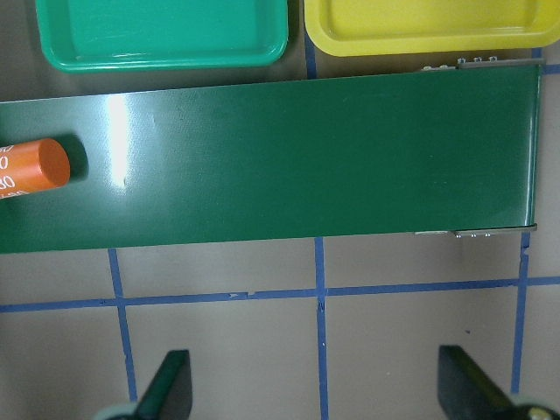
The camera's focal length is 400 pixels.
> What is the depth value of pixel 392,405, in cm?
around 51.8 centimeters
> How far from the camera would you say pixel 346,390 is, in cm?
around 51.5 centimeters
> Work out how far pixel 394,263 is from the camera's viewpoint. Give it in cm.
around 47.7 centimeters
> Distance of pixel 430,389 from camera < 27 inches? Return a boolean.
true
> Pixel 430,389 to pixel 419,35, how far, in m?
around 0.422 meters
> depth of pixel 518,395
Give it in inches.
around 20.1 inches
